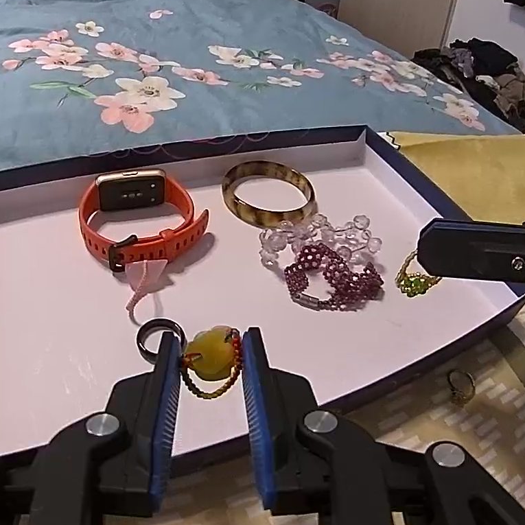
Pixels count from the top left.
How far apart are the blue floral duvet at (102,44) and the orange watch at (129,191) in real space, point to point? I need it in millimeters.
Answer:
579
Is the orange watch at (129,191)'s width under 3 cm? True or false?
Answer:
false
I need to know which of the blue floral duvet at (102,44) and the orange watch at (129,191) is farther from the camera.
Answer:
blue floral duvet
